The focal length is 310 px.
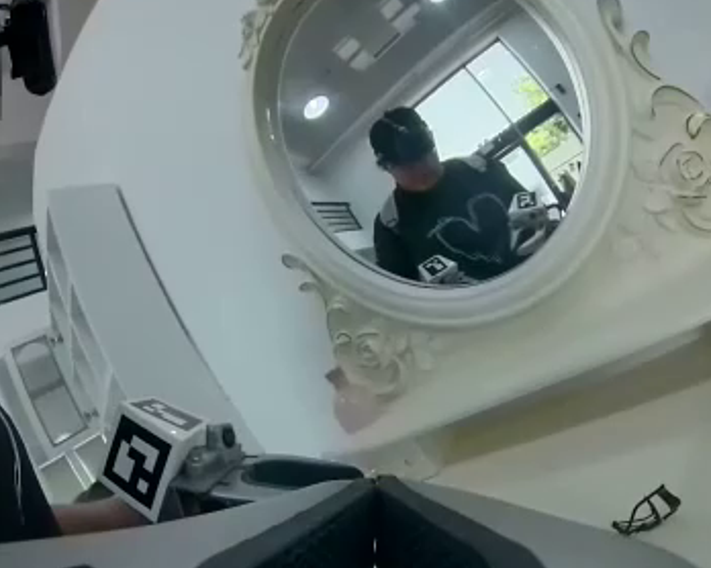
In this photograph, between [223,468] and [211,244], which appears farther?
[211,244]

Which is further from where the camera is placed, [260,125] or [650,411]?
[260,125]

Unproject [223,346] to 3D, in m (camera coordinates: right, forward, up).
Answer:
(-0.366, 0.812, -0.166)

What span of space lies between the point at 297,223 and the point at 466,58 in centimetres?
37.0

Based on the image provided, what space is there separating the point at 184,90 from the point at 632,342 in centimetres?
97.3

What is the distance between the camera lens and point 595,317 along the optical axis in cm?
32.0

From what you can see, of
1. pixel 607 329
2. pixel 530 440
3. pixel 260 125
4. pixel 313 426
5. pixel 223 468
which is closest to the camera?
pixel 223 468

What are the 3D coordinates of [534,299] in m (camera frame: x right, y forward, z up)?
(0.226, 0.357, -0.015)

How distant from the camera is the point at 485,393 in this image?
1.079 ft

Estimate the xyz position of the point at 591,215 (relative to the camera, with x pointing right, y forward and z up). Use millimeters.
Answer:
(268, 302, 86)

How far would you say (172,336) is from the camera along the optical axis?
0.88 metres

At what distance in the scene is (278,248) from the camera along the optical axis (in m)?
0.60

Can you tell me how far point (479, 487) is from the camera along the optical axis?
0.30 m

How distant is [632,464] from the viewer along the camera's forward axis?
0.609 feet

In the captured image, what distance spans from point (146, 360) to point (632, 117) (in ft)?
3.66

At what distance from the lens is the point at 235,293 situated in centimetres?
72.4

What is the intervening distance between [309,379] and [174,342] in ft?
1.65

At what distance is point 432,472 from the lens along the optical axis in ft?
1.22

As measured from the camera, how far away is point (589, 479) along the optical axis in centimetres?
20.7

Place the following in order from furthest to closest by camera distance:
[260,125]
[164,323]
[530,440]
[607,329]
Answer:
[164,323]
[260,125]
[530,440]
[607,329]

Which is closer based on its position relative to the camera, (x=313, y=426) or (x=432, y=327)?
(x=432, y=327)

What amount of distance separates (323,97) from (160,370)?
2.655ft

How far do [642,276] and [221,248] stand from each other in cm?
78.8
